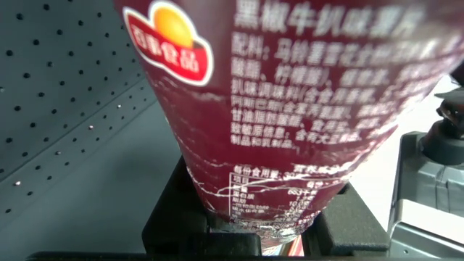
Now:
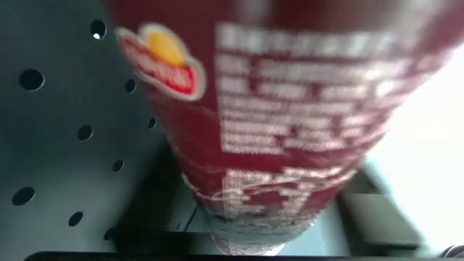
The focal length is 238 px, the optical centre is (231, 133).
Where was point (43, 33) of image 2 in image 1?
[86, 14]
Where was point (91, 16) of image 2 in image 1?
[98, 12]
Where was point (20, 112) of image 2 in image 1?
[76, 31]
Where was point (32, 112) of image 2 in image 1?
[79, 32]
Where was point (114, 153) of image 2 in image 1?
[97, 57]
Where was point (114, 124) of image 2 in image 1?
[99, 46]
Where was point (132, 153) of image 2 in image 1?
[104, 61]
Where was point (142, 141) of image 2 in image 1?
[109, 59]
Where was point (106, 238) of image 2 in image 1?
[88, 89]
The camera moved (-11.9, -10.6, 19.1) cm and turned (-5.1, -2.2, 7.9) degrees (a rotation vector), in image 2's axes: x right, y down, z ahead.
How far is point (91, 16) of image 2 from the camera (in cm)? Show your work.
In image 1: (98, 12)
Lens distortion: small
With the camera's turn undone = (98, 12) rotated by (5.1, 2.2, -7.9) degrees = (87, 7)
Disparity in y = 7 - 16 = -9 px, too small to triangulate
Depth ≈ 7.2 cm
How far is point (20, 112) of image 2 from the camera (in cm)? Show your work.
In image 1: (76, 31)
Lens distortion: small
With the camera's turn undone = (76, 31) rotated by (5.1, 2.2, -7.9) degrees = (69, 30)
Disparity in y = 30 - 112 = -82 px
Pixels from centre = 30 - 133 = -103 px
Depth = (focal length · move down - pixels from centre · move ahead) / disparity = (238 · (-10.6) - (-103) · 19.1) / (-82) = (-2522.8 - (-1967.3)) / (-82) = -555.5 / (-82) = 6.8 cm
